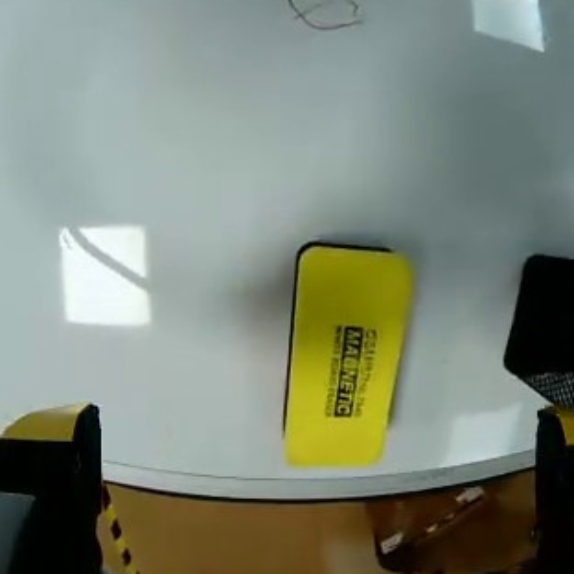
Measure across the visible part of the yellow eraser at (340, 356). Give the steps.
Physical size ≈ 4.8 cm
Edges: (291, 353), (398, 361)
Size in the image = √((398 - 291)² + (361 - 353)²) = 107 px
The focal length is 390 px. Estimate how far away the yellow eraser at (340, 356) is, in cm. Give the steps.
Distance = focal length × physical size / size in the image = 390 × 4.8 / 107 = 17.5 cm
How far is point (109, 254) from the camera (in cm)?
17.4
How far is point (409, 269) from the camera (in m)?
0.16
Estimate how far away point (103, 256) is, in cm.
17.4
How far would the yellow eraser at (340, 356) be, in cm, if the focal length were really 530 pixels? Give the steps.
Distance = focal length × physical size / size in the image = 530 × 4.8 / 107 = 23.8 cm
